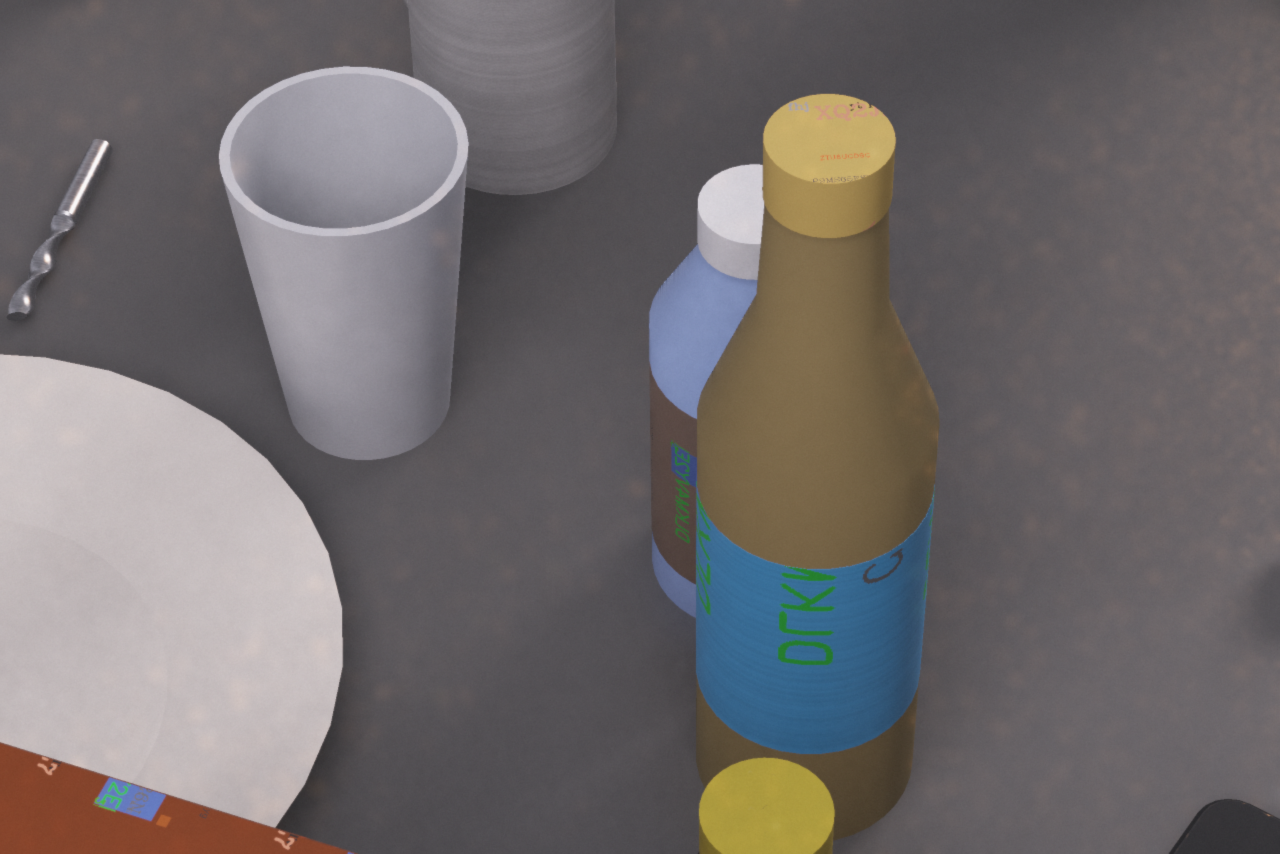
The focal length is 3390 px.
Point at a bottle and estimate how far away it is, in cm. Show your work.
Pixel: (817, 482)
Endpoints: (697, 456), (935, 474)
Size in pixels = √((935 − 697)² + (474 − 456)²) = 239 px
Actual size ≈ 5.8 cm
Depth = focal length × actual size / size in pixels = 3390 × 5.8 / 239 = 82.3 cm
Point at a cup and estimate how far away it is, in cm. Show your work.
Pixel: (357, 284)
Endpoints: (322, 450), (349, 67)
Size in pixels = √((349 − 322)² + (450 − 67)²) = 384 px
Actual size ≈ 11.7 cm
Depth = focal length × actual size / size in pixels = 3390 × 11.7 / 384 = 103.3 cm
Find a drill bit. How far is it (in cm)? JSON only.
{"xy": [61, 226], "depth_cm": 107.7}
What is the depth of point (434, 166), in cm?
98.5
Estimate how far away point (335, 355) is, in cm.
97.5
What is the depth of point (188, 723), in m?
0.940
